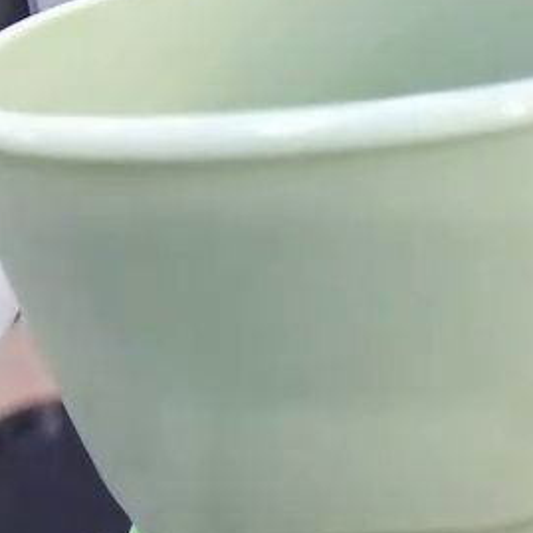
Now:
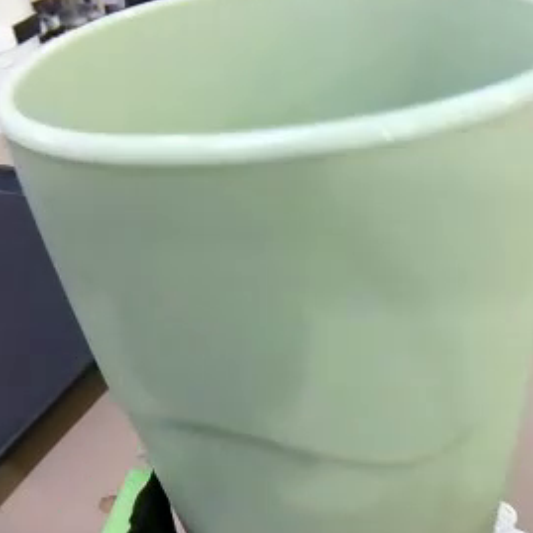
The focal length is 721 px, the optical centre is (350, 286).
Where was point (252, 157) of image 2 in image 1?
moved
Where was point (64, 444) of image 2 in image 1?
out of view
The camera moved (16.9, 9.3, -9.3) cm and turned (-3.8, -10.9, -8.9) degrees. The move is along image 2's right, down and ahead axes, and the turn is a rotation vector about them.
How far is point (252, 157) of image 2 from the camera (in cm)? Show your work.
Same point in image 1: it moved, so can't triangulate
Depth: about 6.1 cm
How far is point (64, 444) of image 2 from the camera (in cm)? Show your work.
Same point in image 1: out of view, so can't triangulate
Depth: about 25.1 cm
